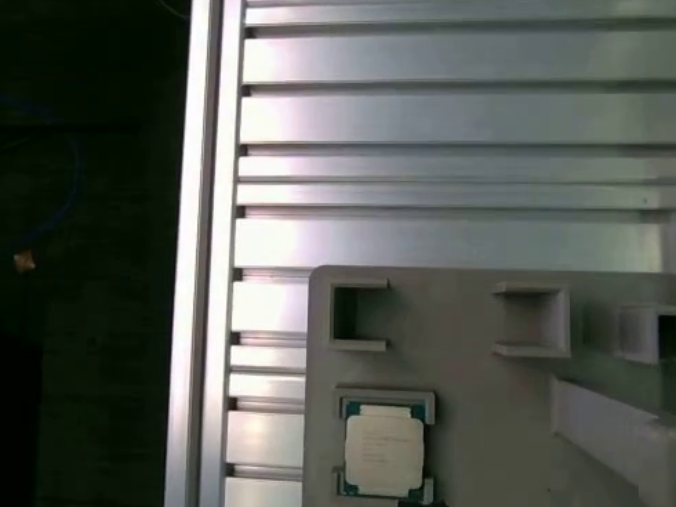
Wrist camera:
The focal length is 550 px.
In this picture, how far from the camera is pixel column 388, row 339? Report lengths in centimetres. 32.1
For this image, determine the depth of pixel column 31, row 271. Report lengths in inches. 44.7
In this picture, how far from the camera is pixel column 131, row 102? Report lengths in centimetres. 115.6
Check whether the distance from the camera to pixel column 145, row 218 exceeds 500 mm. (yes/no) yes
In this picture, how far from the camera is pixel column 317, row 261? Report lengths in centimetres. 33.4
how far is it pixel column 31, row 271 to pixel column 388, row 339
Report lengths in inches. 41.7
